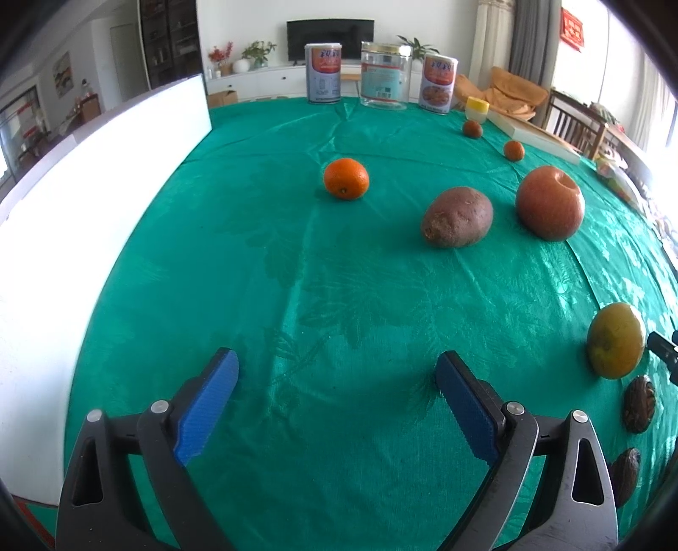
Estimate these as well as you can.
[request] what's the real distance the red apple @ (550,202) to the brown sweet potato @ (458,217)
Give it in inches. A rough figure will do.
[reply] 4 inches
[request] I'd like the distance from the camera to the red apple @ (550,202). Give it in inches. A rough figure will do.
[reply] 6 inches
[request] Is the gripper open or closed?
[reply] Wide open
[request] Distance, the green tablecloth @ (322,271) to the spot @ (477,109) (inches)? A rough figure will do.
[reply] 19 inches
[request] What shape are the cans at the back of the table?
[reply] Cylindrical
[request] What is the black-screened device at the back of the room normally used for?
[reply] It is normally used for watching shows and films.
